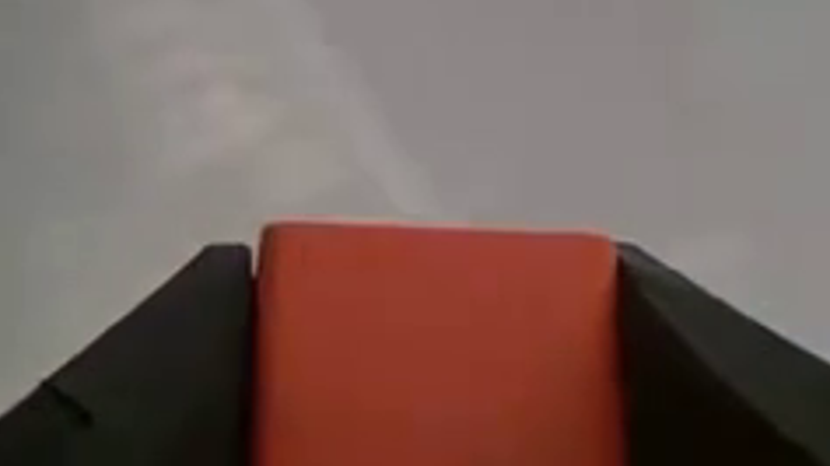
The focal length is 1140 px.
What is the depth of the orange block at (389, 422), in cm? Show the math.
Physical span ≈ 2.9 cm
Edge pixels: (257, 420), (621, 428)
Span in pixels = √((621 − 257)² + (428 − 420)²) = 364 px
Depth = focal length × physical span / span in pixels = 1140 × 2.9 / 364 = 9.1 cm
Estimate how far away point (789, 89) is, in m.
0.24
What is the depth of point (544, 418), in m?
0.09
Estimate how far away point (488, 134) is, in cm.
24.2
